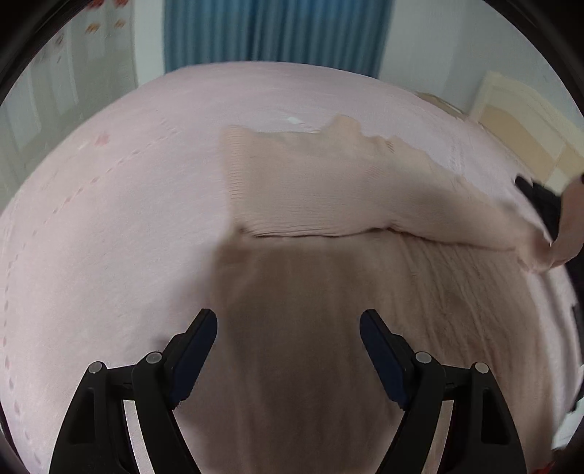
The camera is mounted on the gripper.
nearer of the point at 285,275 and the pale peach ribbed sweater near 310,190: The point at 285,275.
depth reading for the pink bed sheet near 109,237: 164 millimeters.
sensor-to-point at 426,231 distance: 178 millimeters.
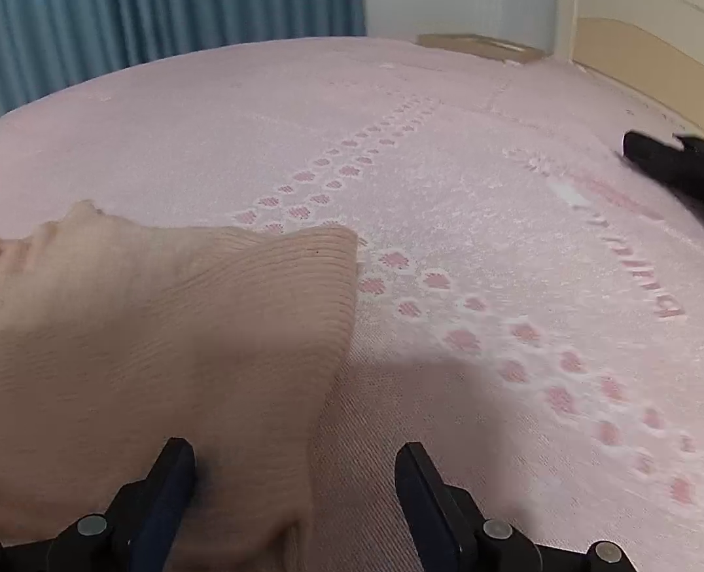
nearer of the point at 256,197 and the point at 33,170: The point at 256,197.
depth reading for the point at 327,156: 309 millimeters.
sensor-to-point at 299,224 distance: 228 millimeters.
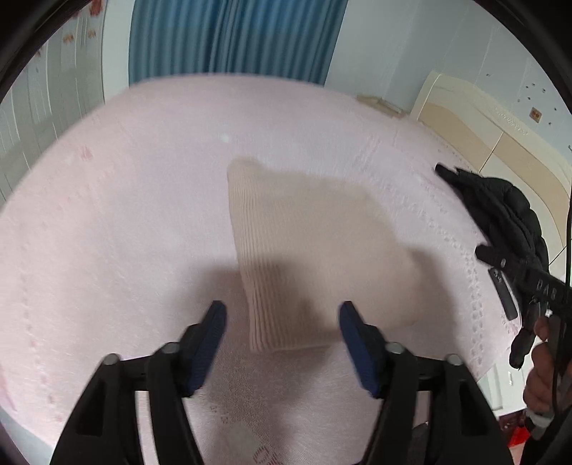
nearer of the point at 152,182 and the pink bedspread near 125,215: The pink bedspread near 125,215.
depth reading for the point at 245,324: 195 millimeters.
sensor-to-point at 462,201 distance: 547 millimeters.
